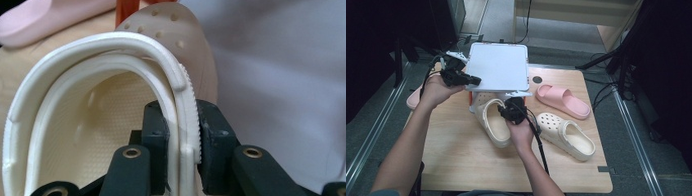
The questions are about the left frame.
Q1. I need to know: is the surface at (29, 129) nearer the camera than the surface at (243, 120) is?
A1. Yes

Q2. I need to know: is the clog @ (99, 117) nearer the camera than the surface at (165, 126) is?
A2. No

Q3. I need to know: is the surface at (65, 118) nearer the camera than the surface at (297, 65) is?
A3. Yes

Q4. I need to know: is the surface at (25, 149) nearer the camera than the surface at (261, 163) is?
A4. No

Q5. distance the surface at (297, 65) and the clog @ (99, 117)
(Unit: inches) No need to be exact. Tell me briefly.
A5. approx 8 inches

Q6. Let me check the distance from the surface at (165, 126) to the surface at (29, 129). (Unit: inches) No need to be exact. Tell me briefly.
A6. My estimate is 3 inches.

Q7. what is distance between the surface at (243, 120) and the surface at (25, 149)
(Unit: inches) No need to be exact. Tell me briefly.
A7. Around 6 inches.

